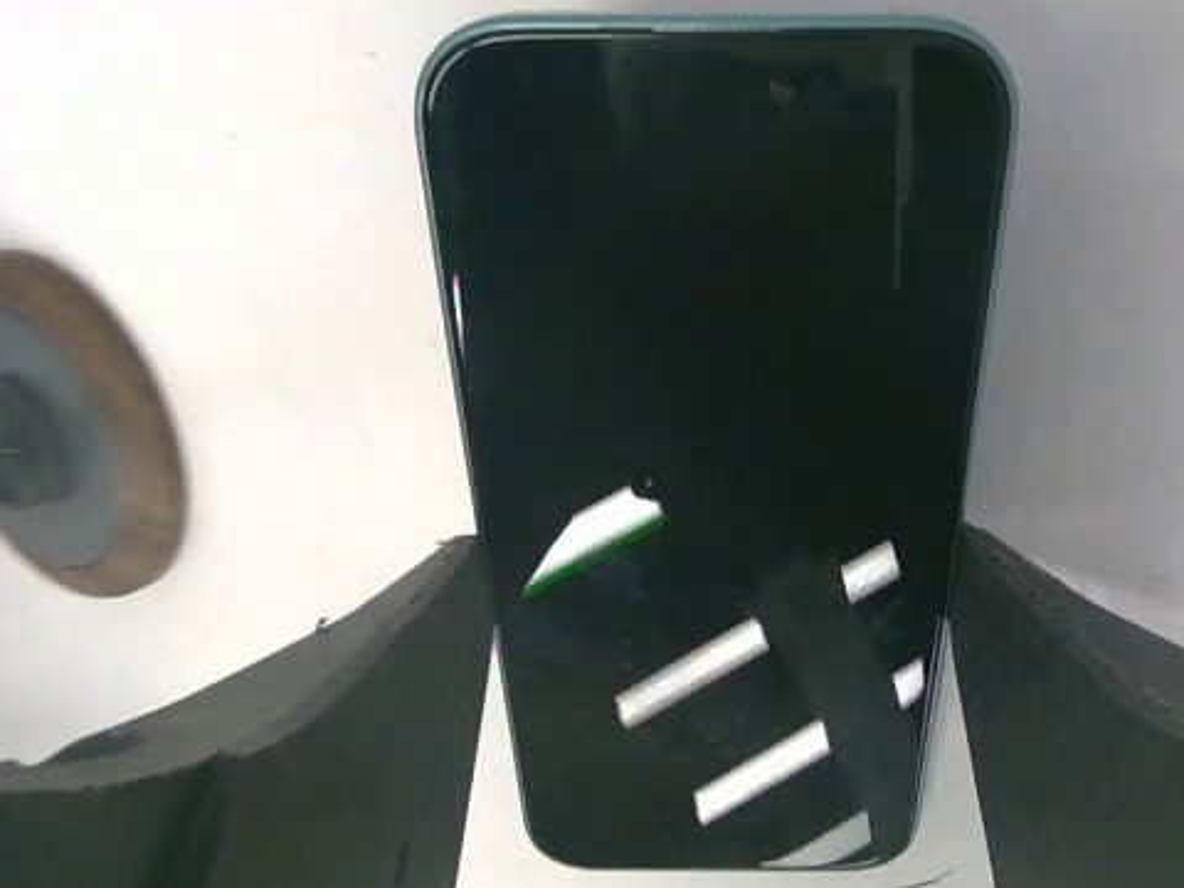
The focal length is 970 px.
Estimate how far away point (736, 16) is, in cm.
10.8
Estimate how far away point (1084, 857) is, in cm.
9.1
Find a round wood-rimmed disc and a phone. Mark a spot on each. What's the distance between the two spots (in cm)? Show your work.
Round wood-rimmed disc: at (20, 284), depth: about 23.0 cm
Phone: at (716, 230), depth: about 11.7 cm
Offset in the image plane: about 17.0 cm
Depth offset = 23.0 - 11.7 = 11.3 cm
Straight-line distance = sqrt(offset in the image plane^2 + depth offset^2) = sqrt(17.0^2 + 11.3^2) = 20.4 cm
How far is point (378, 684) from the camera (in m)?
0.096
